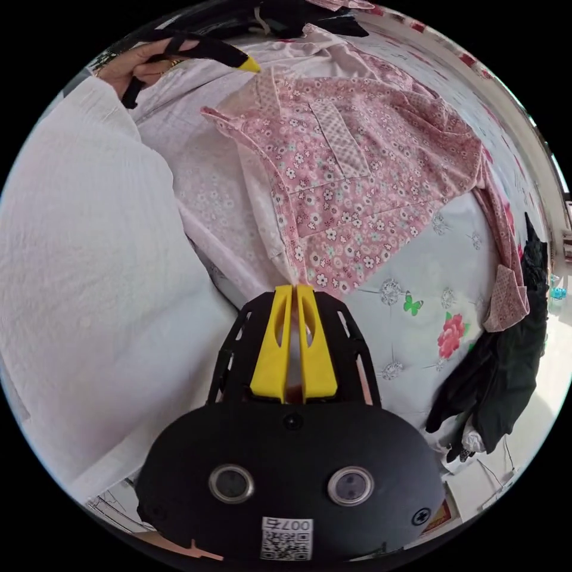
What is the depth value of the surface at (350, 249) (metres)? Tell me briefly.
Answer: 0.154 m, roughly.
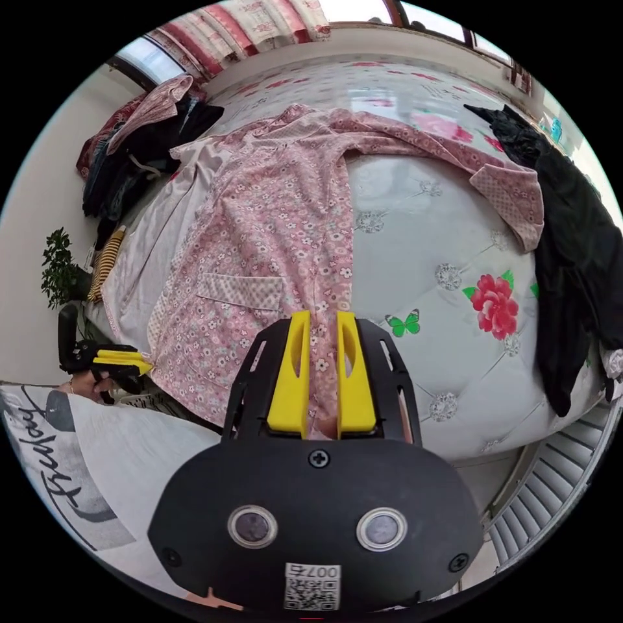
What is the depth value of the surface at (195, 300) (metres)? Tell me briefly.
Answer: 0.219 m, roughly.
